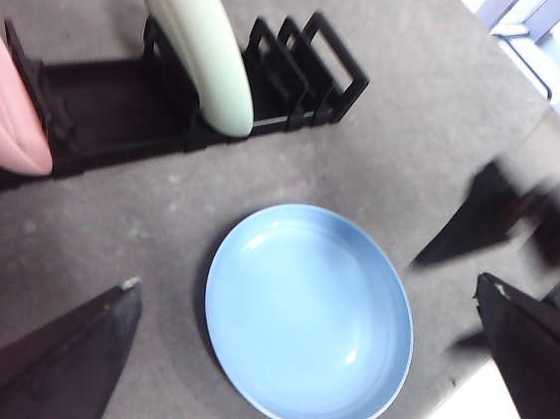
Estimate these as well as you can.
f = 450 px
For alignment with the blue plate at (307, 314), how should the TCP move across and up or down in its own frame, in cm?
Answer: Left: 0.3 centimeters; down: 18.9 centimeters
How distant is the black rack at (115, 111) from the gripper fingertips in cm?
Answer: Around 38.2 centimeters
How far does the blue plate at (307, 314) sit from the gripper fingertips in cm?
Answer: Around 30.6 centimeters
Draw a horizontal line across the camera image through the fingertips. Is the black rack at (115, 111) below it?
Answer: No
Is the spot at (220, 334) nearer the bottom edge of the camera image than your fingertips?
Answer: Yes
